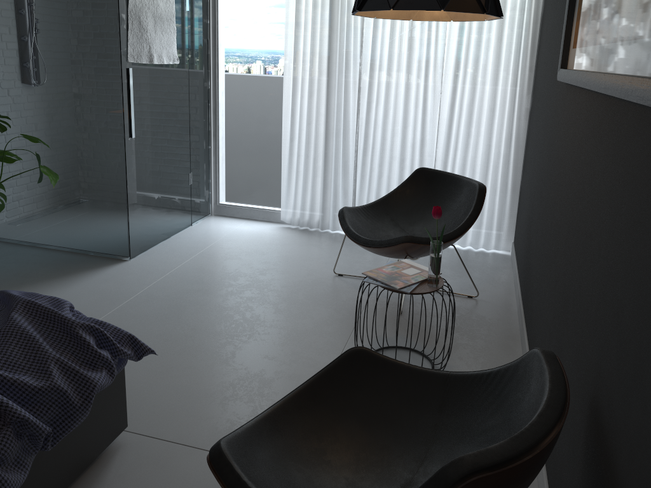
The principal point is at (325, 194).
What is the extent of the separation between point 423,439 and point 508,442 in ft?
1.93

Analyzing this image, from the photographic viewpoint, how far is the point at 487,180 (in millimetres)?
4145

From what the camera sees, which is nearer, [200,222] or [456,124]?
[456,124]

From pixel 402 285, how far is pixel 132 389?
4.02ft

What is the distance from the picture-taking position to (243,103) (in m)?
4.67

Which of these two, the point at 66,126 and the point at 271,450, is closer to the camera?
the point at 271,450

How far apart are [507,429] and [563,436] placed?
32 centimetres

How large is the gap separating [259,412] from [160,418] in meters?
0.38

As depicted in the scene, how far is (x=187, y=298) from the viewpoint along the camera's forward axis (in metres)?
3.25

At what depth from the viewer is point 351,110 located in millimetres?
4331

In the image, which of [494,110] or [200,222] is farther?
[200,222]

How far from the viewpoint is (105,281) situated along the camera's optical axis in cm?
344

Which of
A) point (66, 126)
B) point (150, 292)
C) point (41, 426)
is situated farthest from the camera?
point (66, 126)

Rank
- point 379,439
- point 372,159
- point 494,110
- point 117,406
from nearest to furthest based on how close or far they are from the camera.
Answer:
point 379,439 < point 117,406 < point 494,110 < point 372,159

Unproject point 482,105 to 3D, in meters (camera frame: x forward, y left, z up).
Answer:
(4.03, -1.12, 0.63)

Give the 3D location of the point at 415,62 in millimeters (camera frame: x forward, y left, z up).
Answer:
(4134, -662, 967)

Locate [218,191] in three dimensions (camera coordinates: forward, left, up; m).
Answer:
(4.86, 0.93, 0.02)

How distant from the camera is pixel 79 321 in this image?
1.68 m

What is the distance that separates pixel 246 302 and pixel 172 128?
1587 mm

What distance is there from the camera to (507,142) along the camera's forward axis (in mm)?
4020

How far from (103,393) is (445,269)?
252 cm

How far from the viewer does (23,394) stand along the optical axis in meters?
1.45

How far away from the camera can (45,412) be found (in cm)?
149
